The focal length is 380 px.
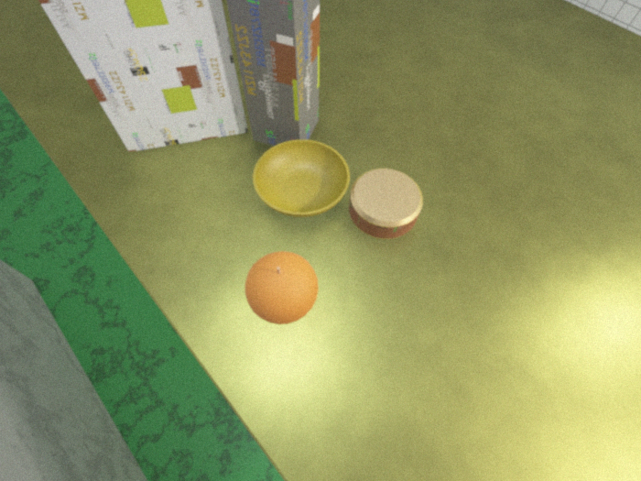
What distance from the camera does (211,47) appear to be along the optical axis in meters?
0.420

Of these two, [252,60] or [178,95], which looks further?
[178,95]

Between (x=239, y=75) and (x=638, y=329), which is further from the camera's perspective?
(x=239, y=75)

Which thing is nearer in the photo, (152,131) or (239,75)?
(152,131)

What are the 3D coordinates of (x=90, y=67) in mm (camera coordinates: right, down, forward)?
(-243, -183, 406)

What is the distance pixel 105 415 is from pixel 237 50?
1.167 m

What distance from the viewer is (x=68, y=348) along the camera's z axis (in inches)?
49.07

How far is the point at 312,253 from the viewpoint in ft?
1.433

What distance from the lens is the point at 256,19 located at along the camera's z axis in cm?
37.3

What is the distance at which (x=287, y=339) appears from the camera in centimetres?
38.6

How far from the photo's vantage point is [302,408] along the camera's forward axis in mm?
353

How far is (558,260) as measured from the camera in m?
0.436

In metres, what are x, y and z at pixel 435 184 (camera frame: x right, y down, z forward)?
(0.151, -0.073, 0.491)

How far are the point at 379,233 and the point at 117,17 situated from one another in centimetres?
34.2

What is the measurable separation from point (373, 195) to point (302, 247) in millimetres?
102

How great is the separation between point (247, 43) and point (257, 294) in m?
0.262

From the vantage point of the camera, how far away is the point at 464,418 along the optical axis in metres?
0.349
